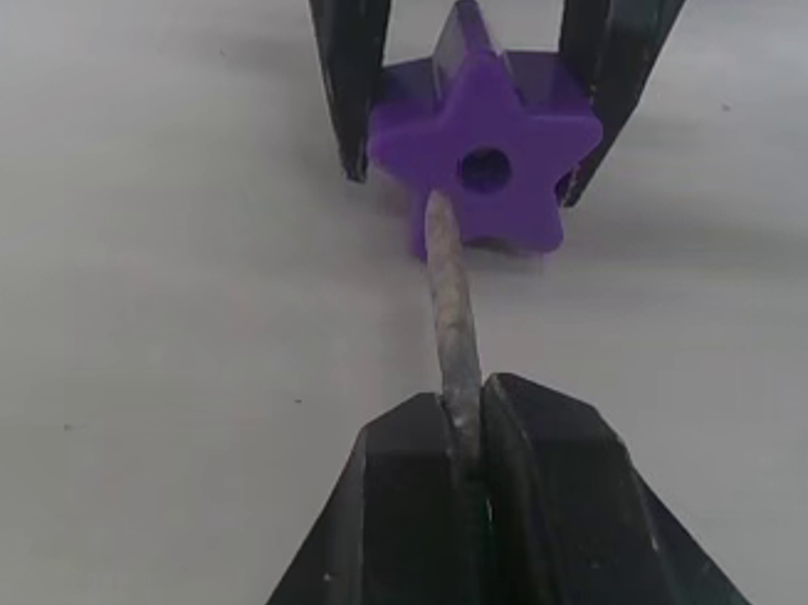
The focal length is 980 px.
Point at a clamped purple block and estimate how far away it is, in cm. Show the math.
Location: (483, 122)
Edges: (379, 102), (566, 175)
Size in the image = √((566 - 379)² + (175 - 102)²) = 201 px
Physical size ≈ 2.8 cm
Distance = focal length × physical size / size in the image = 980 × 2.8 / 201 = 13.7 cm
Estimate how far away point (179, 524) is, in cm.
10.8
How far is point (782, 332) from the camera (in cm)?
14.0
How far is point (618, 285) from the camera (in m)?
0.145
